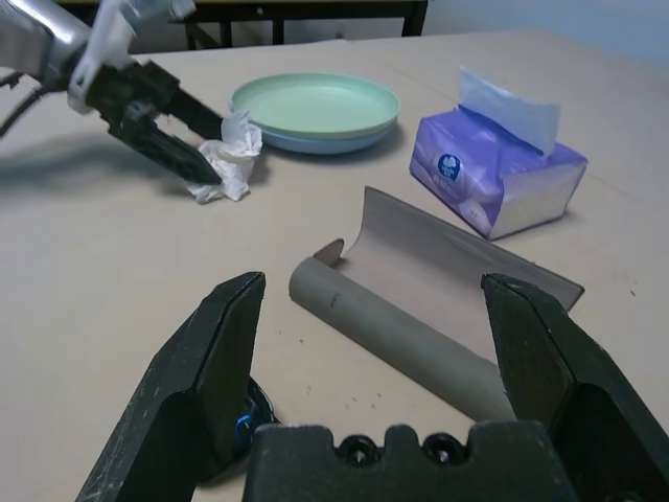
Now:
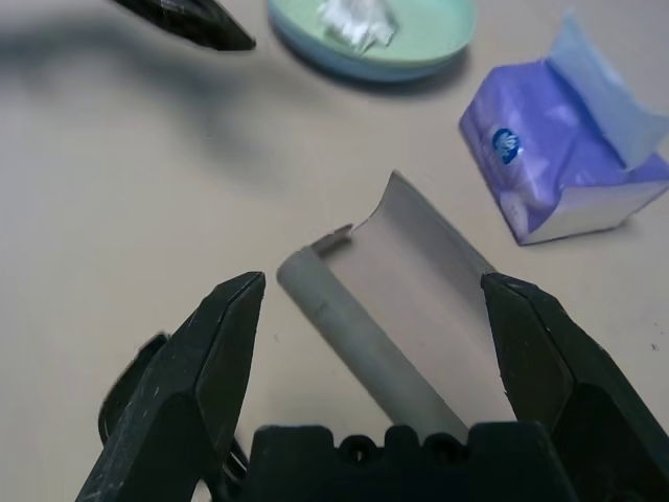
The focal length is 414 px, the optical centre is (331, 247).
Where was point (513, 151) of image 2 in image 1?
[456, 167]
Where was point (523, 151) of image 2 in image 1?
[463, 165]
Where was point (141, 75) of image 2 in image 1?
[141, 178]
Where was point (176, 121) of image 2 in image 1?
[176, 203]
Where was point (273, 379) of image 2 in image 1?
[305, 372]
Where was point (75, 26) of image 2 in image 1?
[82, 156]
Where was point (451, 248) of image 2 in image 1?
[429, 232]
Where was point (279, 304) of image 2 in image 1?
[296, 315]
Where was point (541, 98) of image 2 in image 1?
[464, 129]
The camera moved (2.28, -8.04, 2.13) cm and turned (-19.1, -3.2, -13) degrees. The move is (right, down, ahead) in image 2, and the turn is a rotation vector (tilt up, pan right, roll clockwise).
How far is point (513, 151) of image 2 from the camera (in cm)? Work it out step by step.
In image 1: (456, 167)
Lens distortion: small
Corrected for the turn = (456, 167) rotated by (19.1, 3.2, 13) degrees = (533, 45)
Disparity in y = 45 - 151 = -106 px
Pixels from centre = 45 - 247 = -202 px
Depth = (focal length * move down - pixels from centre * move ahead) / disparity = (414 * (-8.04) - (-202) * 2.13) / (-106) = (-3328.56 - (-430.26)) / (-106) = -2898.3 / (-106) = 27.3 cm
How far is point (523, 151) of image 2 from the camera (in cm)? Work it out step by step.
In image 1: (463, 165)
Lens distortion: small
Corrected for the turn = (463, 165) rotated by (19.1, 3.2, 13) degrees = (541, 45)
Disparity in y = 45 - 151 = -106 px
Pixels from centre = 45 - 247 = -202 px
Depth = (focal length * move down - pixels from centre * move ahead) / disparity = (414 * (-8.04) - (-202) * 2.13) / (-106) = (-3328.56 - (-430.26)) / (-106) = -2898.3 / (-106) = 27.3 cm
